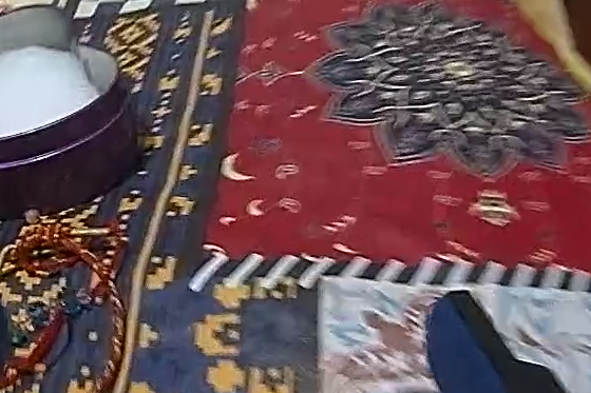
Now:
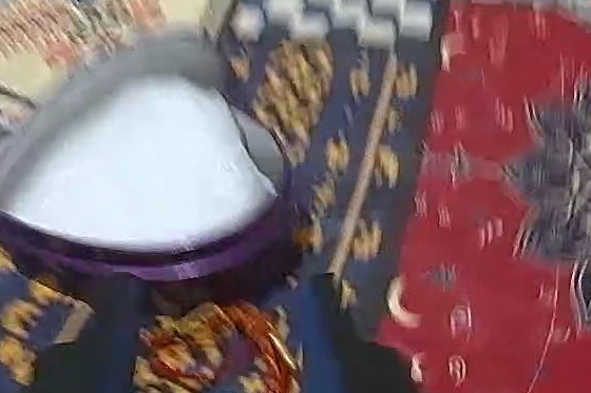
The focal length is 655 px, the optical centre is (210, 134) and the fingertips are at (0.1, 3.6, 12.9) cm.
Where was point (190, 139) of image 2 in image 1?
[44, 78]
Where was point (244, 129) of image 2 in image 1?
[87, 61]
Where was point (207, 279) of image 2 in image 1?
[67, 156]
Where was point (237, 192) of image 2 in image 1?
[86, 96]
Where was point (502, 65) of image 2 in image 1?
[301, 3]
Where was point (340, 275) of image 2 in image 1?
[180, 159]
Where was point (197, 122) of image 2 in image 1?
[49, 66]
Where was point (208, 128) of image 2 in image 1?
[58, 68]
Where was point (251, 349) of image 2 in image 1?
[107, 236]
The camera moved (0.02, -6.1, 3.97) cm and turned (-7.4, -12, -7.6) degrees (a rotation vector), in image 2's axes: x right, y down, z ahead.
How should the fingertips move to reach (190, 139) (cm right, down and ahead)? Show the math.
Match in image 1: (44, 78)
Lens distortion: small
Without the rotation = (44, 78) rotated by (7.4, 12, 7.6) degrees = (197, -18)
Parallax in y = -18 - 139 = -157 px
Pixels from centre = -18 - 134 = -152 px
Depth = (focal length * move down - pixels from centre * move ahead) / parallax = (655 * (-6.1) - (-152) * 3.97) / (-157) = (-3995.5 - (-603.44)) / (-157) = -3392.06 / (-157) = 21.6 cm
Right of the camera = (x - centre x) * depth / focal length = (190 - 210) * 21.6 / 655 = -0.7 cm
Down from the camera = (y - centre y) * depth / focal length = (139 - 134) * 21.6 / 655 = 0.2 cm
Offset = (right, down, depth) - fingertips = (-0.7, 0.2, 21.6) - (0.1, 3.6, 12.9) = (-0.8, -3.4, 8.7) cm
Between the fingers? no
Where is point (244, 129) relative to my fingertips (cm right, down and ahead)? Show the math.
Match in image 1: (87, 61)
Lens distortion: small
Without the rotation = (87, 61) rotated by (7.4, 12, 7.6) degrees = (241, -31)
Parallax in y = -31 - 129 = -160 px
Pixels from centre = -31 - 134 = -165 px
Depth = (focal length * move down - pixels from centre * move ahead) / parallax = (655 * (-6.1) - (-165) * 3.97) / (-160) = (-3995.5 - (-655.05)) / (-160) = -3340.45 / (-160) = 20.9 cm
Right of the camera = (x - centre x) * depth / focal length = (244 - 210) * 20.9 / 655 = 1.1 cm
Down from the camera = (y - centre y) * depth / focal length = (129 - 134) * 20.9 / 655 = -0.2 cm
Offset = (right, down, depth) - fingertips = (1.1, -0.2, 20.9) - (0.1, 3.6, 12.9) = (1.0, -3.8, 8.0) cm
Between the fingers? no
